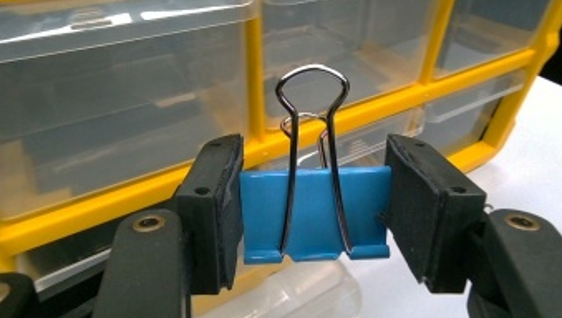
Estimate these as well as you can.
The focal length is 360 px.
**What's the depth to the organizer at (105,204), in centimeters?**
16.0 cm

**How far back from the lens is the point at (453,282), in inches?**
3.2 in

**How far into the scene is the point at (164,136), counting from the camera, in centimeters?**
16.2 cm

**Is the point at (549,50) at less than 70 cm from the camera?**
yes

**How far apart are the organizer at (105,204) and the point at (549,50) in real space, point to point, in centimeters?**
32.8 cm

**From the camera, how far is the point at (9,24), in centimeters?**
10.5 cm

